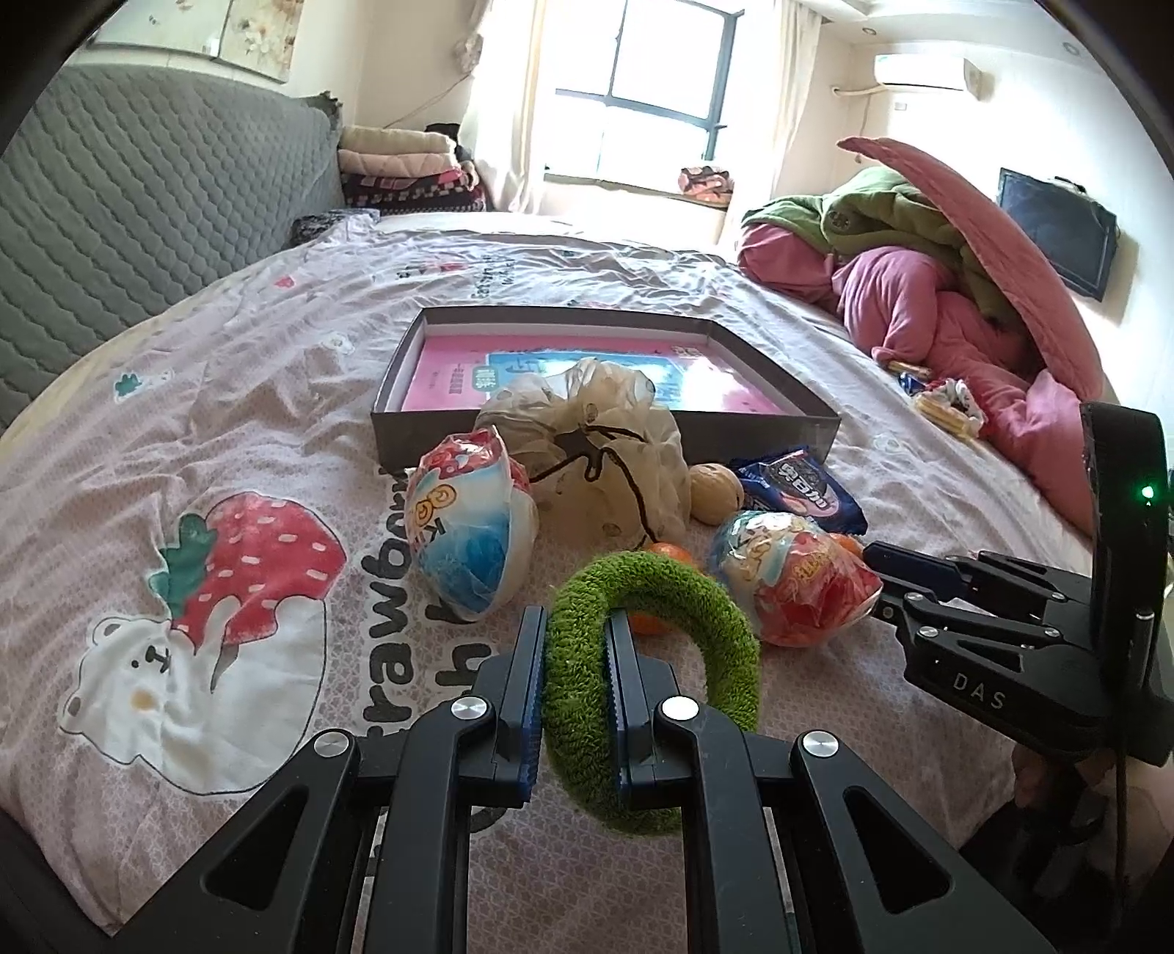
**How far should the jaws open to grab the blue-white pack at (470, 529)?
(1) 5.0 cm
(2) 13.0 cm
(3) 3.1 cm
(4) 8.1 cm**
1

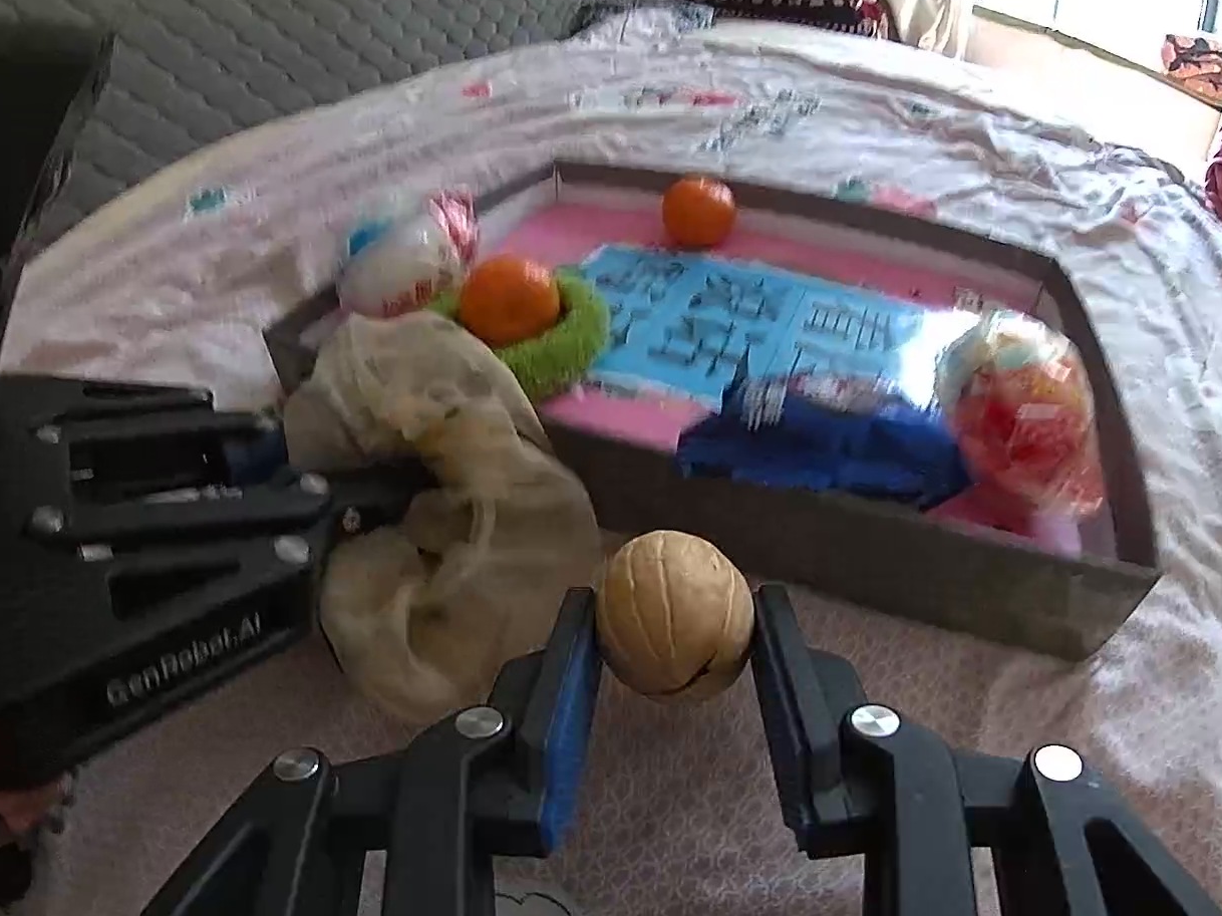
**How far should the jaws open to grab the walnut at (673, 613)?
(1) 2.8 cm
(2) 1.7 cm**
1

